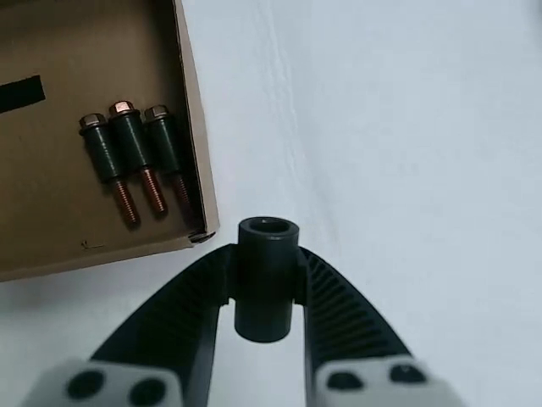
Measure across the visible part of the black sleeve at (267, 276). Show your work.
True size ≈ 4.5 cm
Opposite edges: (267, 217), (267, 342)
Size in pixels = 342 − 217 = 125 px
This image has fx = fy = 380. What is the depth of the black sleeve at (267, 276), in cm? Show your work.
Distance from the camera = focal length × true size ÷ size in pixels = 380 × 4.5 ÷ 125 = 13.7 cm
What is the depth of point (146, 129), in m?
0.245
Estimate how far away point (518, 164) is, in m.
0.244
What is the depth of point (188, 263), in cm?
25.2
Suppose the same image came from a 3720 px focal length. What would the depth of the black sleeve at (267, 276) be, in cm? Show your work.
Distance from the camera = focal length × true size ÷ size in pixels = 3720 × 4.5 ÷ 125 = 133.9 cm
